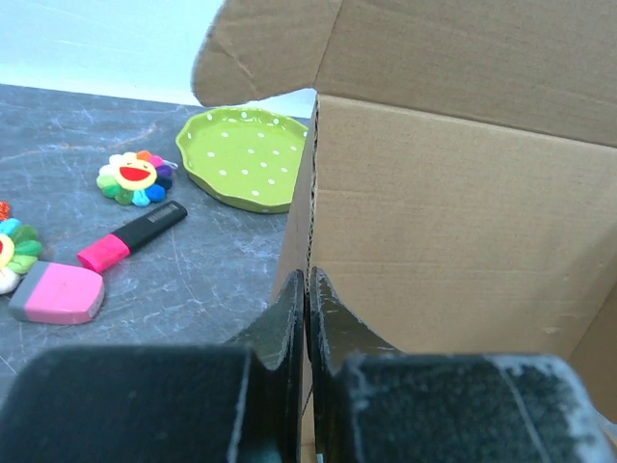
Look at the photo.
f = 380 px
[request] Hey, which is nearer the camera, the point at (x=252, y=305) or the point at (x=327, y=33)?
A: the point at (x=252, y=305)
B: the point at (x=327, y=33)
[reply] B
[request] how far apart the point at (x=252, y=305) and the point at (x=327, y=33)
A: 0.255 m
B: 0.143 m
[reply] A
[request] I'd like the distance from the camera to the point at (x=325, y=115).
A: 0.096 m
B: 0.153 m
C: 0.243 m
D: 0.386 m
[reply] B
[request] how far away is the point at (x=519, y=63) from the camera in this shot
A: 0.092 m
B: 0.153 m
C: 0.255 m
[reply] B
